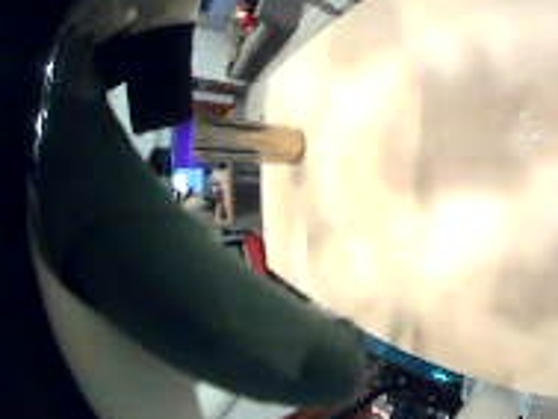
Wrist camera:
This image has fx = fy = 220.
Operator: Estimate the distance from the camera to the vase @ (261, 143).
Robot: 0.571 meters
Operator: Estimate the distance from the camera to pixel (258, 54).
Robot: 3.199 meters
Operator: Estimate the distance from the camera to pixel (299, 39).
Robot: 2.374 meters
Operator: Estimate the distance from the camera to pixel (538, 131).
Robot: 0.110 meters
